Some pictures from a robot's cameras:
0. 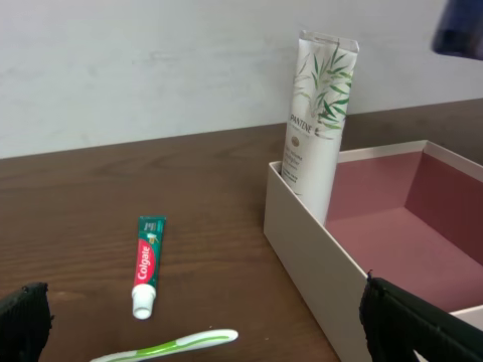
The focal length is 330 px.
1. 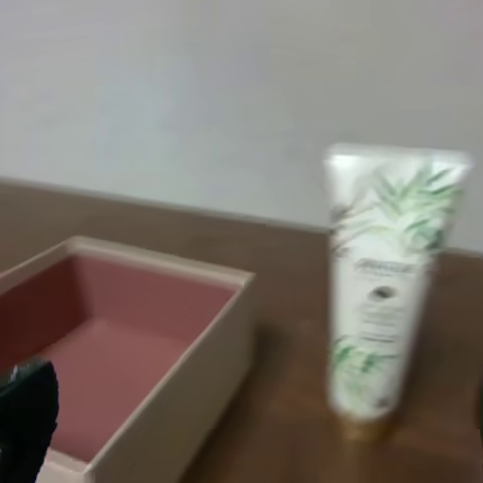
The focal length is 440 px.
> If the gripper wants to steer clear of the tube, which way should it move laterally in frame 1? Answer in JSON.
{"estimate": "left"}
